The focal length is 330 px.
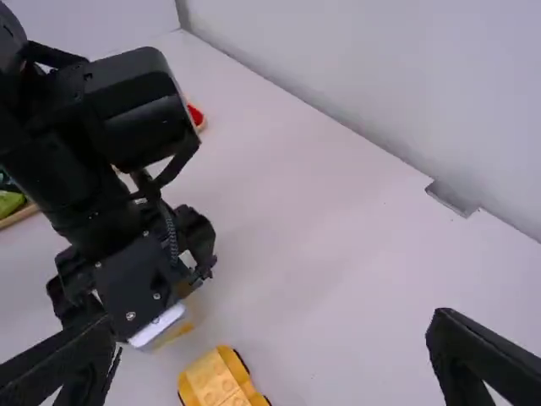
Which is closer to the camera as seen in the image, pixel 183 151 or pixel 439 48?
pixel 183 151

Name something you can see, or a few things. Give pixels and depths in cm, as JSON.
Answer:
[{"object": "studded car", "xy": [221, 380], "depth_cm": 27.1}]

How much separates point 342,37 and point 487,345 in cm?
51.9

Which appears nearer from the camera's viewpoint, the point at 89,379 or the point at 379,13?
the point at 89,379

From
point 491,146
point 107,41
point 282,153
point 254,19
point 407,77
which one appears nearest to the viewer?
point 491,146

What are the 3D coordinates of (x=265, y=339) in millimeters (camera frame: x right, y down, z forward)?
(-6, 133, 331)

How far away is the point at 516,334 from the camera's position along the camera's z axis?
1.076 feet

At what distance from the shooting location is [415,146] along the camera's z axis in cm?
49.3

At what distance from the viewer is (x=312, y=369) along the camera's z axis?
0.312 meters

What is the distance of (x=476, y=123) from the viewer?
406 mm

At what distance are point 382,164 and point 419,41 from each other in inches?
6.54

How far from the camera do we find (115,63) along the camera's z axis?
0.192m

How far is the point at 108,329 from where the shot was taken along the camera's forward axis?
0.094m

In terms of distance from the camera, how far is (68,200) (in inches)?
8.31

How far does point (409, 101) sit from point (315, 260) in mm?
266

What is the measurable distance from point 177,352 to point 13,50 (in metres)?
0.275

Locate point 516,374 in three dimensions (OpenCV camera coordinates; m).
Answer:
(0.046, 0.031, 0.061)

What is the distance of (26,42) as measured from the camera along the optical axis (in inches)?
7.62
